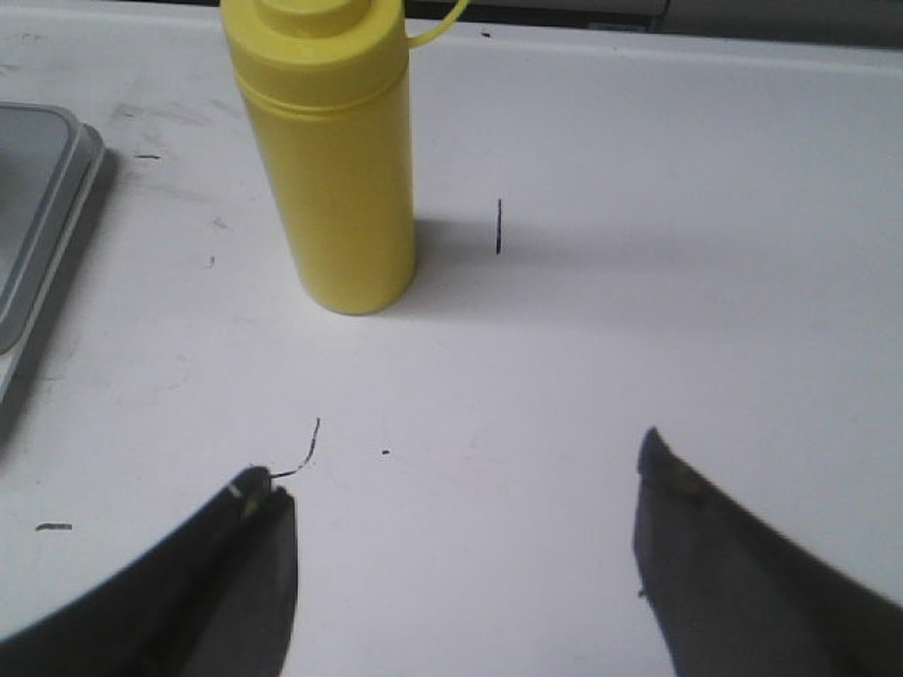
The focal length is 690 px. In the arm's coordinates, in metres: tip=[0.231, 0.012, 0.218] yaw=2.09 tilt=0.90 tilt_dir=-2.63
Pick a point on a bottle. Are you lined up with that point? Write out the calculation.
Bottle: at (320, 64)
Going straight down, the gripper lands at: (464, 650)
Error right in the picture ~ -0.042 m
Error up in the picture ~ 0.152 m
Picture right, in the arm's axes = (cos(yaw), sin(yaw)) = (cos(2.09), sin(2.09)) = (-0.496, 0.868)
Picture up, in the arm's axes = (-sin(yaw), cos(yaw)) = (-0.868, -0.496)
Move = error right * picture right + error up * picture up = -0.042 * (-0.496, 0.868) + 0.152 * (-0.868, -0.496) = (-0.111, -0.112) m
Target = tip + move = (0.231, 0.012) + (-0.111, -0.112) = (0.120, -0.100) m
Distance to move = sqrt((-0.111)**2 + (-0.112)**2) = 0.158 m
Lined up (within 0.02 m)? 0.158 >= 0.02, so no
